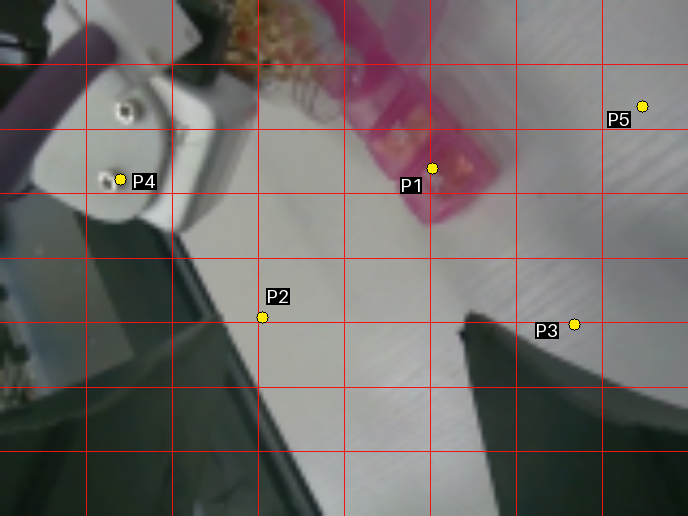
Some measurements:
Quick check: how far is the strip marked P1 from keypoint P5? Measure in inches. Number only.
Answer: 3.3
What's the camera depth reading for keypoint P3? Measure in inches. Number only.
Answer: 8.0
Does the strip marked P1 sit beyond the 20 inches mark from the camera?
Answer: No
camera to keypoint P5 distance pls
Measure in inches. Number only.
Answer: 7.0
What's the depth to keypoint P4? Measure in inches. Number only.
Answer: 4.5
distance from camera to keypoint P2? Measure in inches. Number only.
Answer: 13.8
